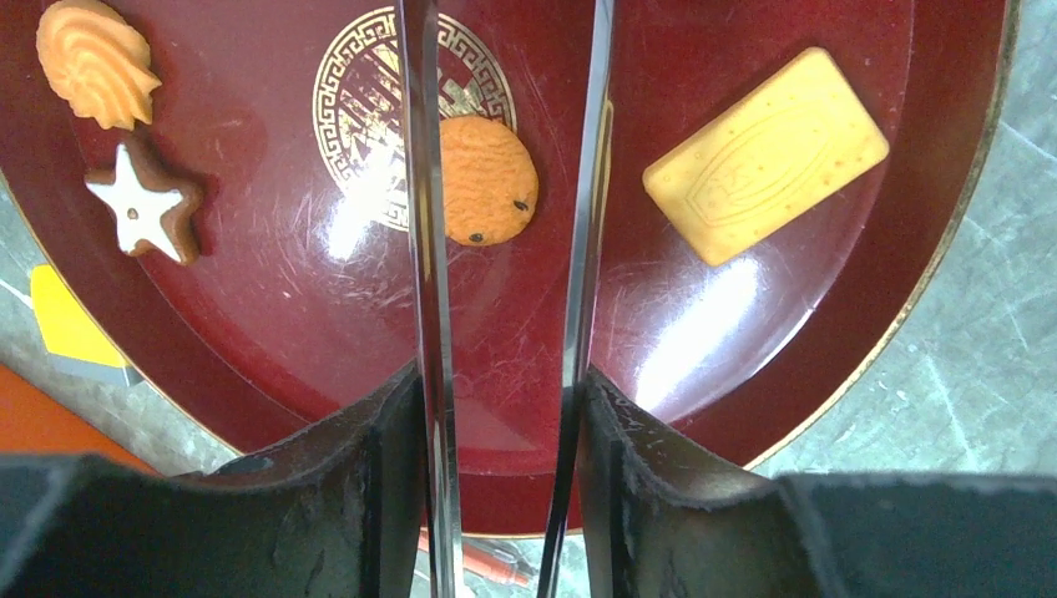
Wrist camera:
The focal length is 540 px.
**What's the minimum gripper opening that fits around the yellow rectangle? (in cm) Just the number.**
3.5

**Which has the larger depth value, the yellow rectangle or the orange round?**
orange round

**Depth estimate for the white star, please. (in cm) Just the number.**
19.7

**Compute the depth of the orange swirl in camera coordinates. (in cm) Just the number.**
17.6

